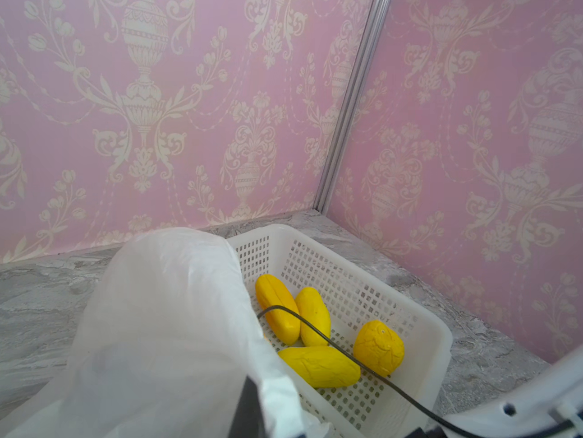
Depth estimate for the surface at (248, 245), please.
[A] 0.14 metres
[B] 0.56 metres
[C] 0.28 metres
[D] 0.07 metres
B
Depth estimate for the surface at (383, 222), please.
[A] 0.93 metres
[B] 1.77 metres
A
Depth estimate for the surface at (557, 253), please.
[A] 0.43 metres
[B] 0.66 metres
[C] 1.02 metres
B
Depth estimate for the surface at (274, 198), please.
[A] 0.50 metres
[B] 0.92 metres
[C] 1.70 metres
B
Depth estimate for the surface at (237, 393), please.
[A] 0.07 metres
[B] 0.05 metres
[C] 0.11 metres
C
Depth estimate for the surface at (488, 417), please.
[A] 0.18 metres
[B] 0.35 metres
A
